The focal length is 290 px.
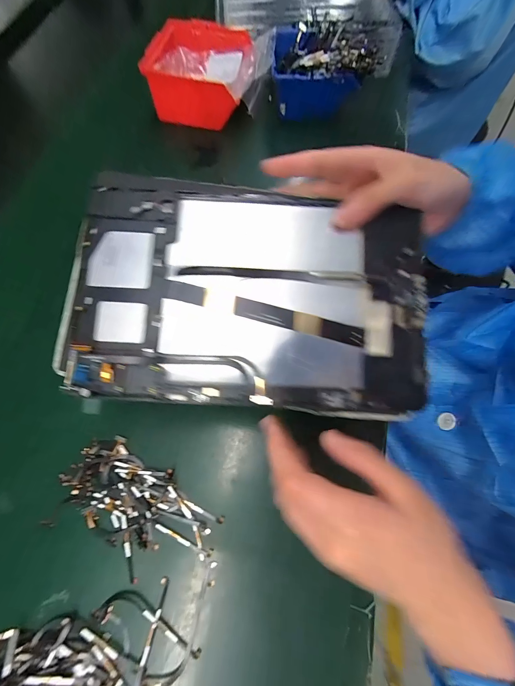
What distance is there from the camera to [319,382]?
0.200 meters

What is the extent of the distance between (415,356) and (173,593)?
0.259 m

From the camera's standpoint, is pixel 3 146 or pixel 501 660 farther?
pixel 3 146

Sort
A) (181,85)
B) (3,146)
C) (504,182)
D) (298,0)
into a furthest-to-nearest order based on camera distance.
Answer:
1. (3,146)
2. (298,0)
3. (181,85)
4. (504,182)

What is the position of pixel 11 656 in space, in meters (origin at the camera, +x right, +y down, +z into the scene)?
(-0.178, 0.227, 0.211)

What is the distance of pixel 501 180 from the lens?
217 mm

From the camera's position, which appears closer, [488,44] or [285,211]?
[285,211]

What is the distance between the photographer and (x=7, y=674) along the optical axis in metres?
0.206

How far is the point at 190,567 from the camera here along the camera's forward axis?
235 mm

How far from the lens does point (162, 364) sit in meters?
0.199

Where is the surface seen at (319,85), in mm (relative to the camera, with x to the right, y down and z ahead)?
(80, -336, 378)

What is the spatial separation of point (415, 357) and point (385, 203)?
0.109 m

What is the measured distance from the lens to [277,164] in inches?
8.54

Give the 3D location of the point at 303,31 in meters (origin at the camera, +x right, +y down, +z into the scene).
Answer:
(0.063, -0.425, 0.397)

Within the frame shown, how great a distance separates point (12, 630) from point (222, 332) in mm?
271

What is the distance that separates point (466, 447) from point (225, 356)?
281 millimetres

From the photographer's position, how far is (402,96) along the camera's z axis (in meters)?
0.435

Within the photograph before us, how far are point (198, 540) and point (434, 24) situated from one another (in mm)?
768

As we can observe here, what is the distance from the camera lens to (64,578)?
0.769ft

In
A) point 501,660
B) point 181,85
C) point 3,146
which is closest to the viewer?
point 501,660

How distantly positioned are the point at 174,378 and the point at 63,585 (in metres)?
0.200

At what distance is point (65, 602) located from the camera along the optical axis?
227 mm
